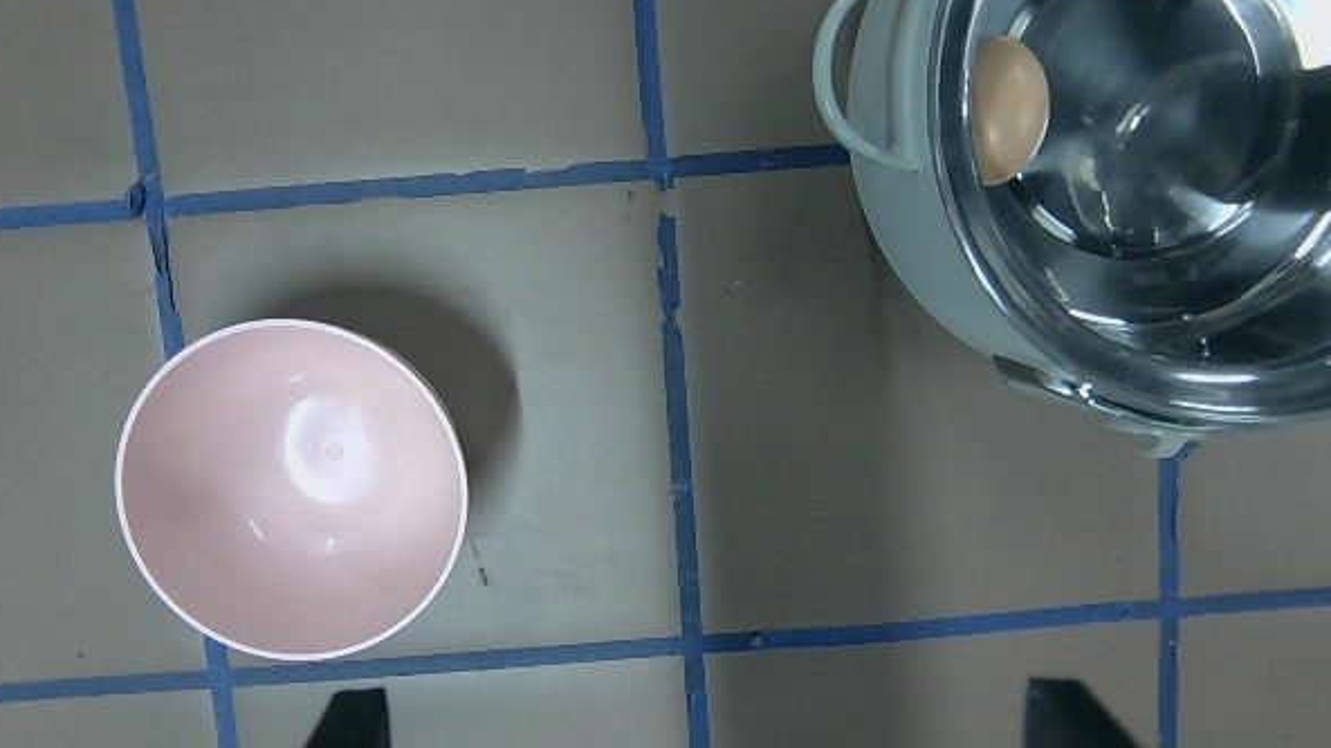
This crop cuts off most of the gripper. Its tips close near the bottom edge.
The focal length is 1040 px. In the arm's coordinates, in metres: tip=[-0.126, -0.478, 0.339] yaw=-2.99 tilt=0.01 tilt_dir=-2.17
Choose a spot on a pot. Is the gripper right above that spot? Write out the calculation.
Pot: at (1139, 279)
Where the gripper would land: (644, 382)
Error right in the picture ≈ 0.216 m
Error up in the picture ≈ 0.047 m
Picture right, in the arm's axes = (cos(yaw), sin(yaw)) = (cos(-2.99), sin(-2.99)) = (-0.989, -0.151)
Picture up, in the arm's axes = (-sin(yaw), cos(yaw)) = (0.151, -0.989)
Move = error right · picture right + error up · picture up = 0.216 · (-0.989, -0.151) + 0.047 · (0.151, -0.989) = (-0.207, -0.079) m
New position = tip + move = (-0.126, -0.478) + (-0.207, -0.079) = (-0.333, -0.557) m
Length of the move = √((-0.207)² + (-0.079)²) = 0.222 m
Lined up (within 0.02 m)? 0.222 ≥ 0.02, so no
